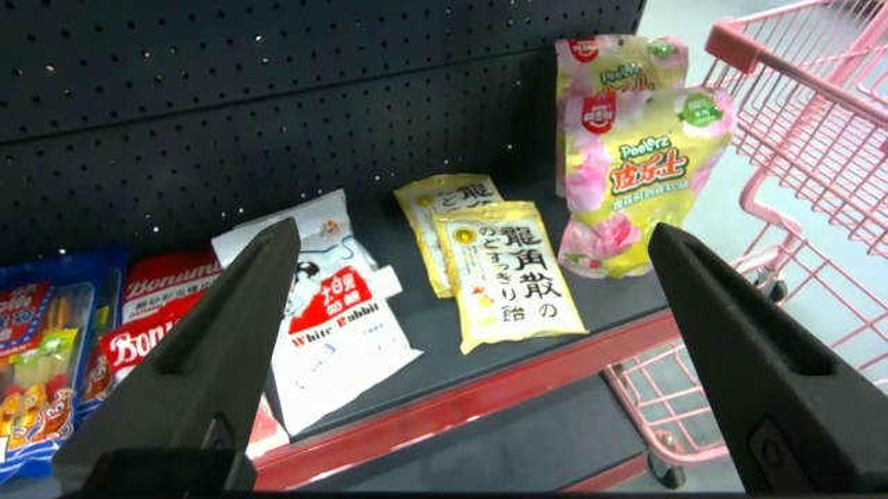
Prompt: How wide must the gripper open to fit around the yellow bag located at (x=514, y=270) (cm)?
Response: Approximately 11.9 centimeters.

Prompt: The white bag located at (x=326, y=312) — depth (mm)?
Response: The depth is 436 millimeters.

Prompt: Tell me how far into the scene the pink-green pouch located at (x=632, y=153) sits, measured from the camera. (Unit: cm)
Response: I'd estimate 43.7 centimeters.

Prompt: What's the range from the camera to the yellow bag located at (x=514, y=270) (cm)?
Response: The yellow bag located at (x=514, y=270) sits about 49.4 centimeters away.

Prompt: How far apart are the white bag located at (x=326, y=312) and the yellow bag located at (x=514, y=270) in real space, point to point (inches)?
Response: About 7.9 inches.

